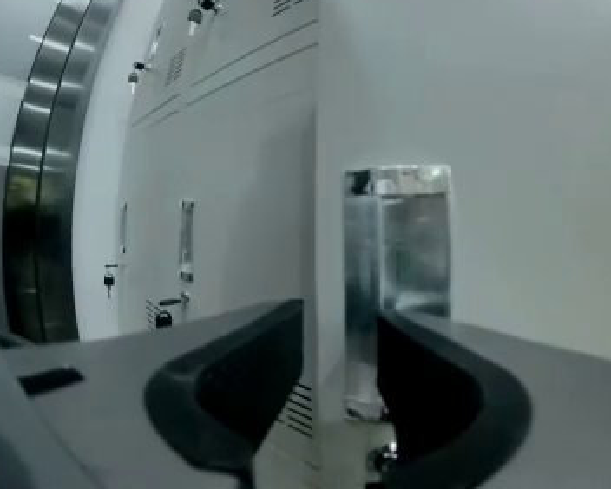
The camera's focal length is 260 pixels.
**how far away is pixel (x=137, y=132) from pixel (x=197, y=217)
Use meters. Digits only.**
0.333

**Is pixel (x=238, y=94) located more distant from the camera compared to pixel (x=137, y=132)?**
no

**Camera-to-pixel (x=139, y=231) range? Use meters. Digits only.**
0.457

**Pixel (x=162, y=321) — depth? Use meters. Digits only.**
0.333

